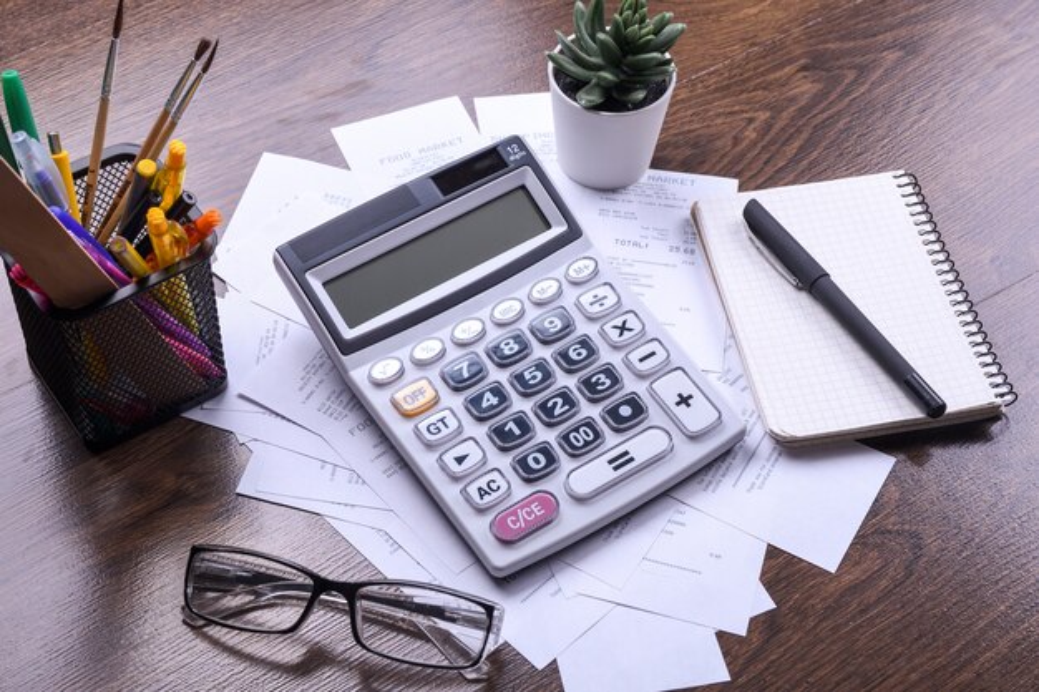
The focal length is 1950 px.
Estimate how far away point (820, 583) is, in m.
0.880
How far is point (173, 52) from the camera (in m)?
1.032
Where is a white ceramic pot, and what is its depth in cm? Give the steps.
Location: (606, 138)
Endpoints: (556, 136), (656, 141)
Size in the image = √((656 - 556)² + (141 - 136)²) = 100 px
Physical size ≈ 5.0 cm
Depth = focal length × physical size / size in the image = 1950 × 5.0 / 100 = 97.5 cm
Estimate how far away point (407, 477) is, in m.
0.899
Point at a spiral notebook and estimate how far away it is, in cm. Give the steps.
Location: (882, 287)
Endpoints: (702, 201), (985, 417)
Size in the image = √((985 - 702)² + (417 - 201)²) = 356 px
Physical size ≈ 17.3 cm
Depth = focal length × physical size / size in the image = 1950 × 17.3 / 356 = 94.8 cm
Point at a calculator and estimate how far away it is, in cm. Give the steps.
Location: (503, 355)
Endpoints: (351, 209), (649, 498)
Size in the image = √((649 - 351)² + (498 - 209)²) = 415 px
Physical size ≈ 19.3 cm
Depth = focal length × physical size / size in the image = 1950 × 19.3 / 415 = 90.7 cm
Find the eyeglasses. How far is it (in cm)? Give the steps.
Location: (367, 606)
Endpoints: (185, 579), (497, 636)
Size in the image = √((497 - 185)² + (636 - 579)²) = 317 px
Physical size ≈ 14.0 cm
Depth = focal length × physical size / size in the image = 1950 × 14.0 / 317 = 86.1 cm
